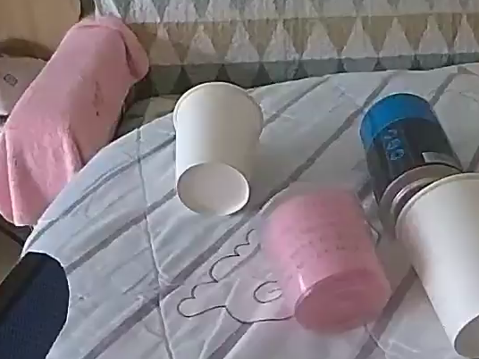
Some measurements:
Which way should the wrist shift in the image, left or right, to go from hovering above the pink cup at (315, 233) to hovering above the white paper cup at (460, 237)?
right
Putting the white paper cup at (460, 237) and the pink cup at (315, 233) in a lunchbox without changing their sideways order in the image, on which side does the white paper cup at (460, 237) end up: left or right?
right
